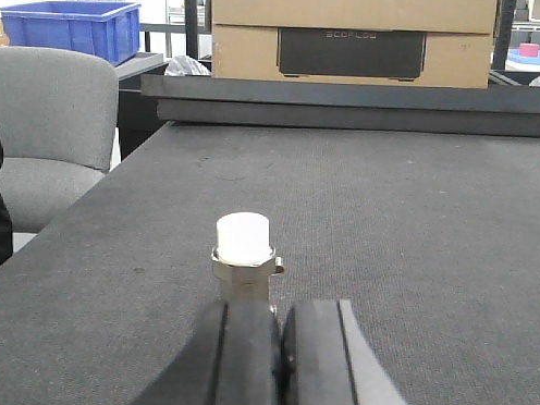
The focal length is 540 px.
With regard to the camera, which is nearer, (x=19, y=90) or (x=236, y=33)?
(x=236, y=33)

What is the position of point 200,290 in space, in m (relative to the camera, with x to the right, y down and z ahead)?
(-0.055, 0.069, 0.428)

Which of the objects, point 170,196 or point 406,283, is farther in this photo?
point 170,196

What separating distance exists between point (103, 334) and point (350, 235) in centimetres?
25.0

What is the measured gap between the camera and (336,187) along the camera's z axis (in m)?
0.65

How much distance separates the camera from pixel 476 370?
0.35 m

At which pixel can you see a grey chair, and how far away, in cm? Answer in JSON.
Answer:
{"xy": [44, 121], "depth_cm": 112.7}

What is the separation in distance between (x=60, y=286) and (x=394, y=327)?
0.858 ft

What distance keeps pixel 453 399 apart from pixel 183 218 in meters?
0.32

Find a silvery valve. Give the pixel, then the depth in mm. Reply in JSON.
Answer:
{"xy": [245, 264], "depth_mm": 314}

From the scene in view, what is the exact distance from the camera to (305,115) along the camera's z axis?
886mm

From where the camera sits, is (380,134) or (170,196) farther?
(380,134)

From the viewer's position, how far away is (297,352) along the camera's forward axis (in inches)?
3.46

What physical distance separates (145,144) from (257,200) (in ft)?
0.95

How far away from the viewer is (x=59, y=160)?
114.1 centimetres

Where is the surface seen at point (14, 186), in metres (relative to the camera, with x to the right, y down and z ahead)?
(-0.539, -0.034, 1.140)

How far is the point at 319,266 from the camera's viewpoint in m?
0.47

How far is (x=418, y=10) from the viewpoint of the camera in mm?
836

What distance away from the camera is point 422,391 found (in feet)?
1.08
